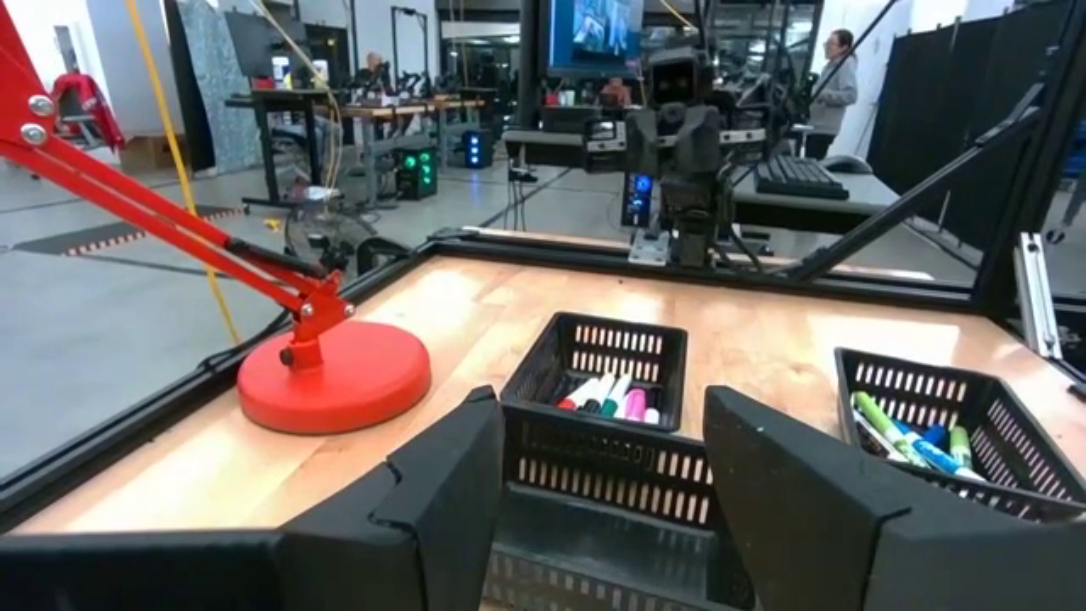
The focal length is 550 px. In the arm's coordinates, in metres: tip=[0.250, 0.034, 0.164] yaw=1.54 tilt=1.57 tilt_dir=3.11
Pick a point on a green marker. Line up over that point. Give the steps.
Green marker: at (873, 413)
Where the gripper would land: below the picture
Offset right in the picture ~ 0.232 m
Offset up in the picture ~ 0.248 m
Picture right, in the arm's axes = (cos(yaw), sin(yaw)) = (cos(1.54), sin(1.54)) = (0.031, 1.000)
Picture up, in the arm's axes = (-sin(yaw), cos(yaw)) = (-1.000, 0.031)
Move = offset right * picture right + offset up * picture up = 0.232 * (0.031, 1.000) + 0.248 * (-1.000, 0.031) = (-0.241, 0.240) m
Goal = tip + move = (0.250, 0.034) + (-0.241, 0.240) = (0.009, 0.274) m
Distance to move = sqrt((-0.241)**2 + 0.240**2) = 0.340 m
Lined up before the move (within 0.02 m)? 0.340 >= 0.02, so no
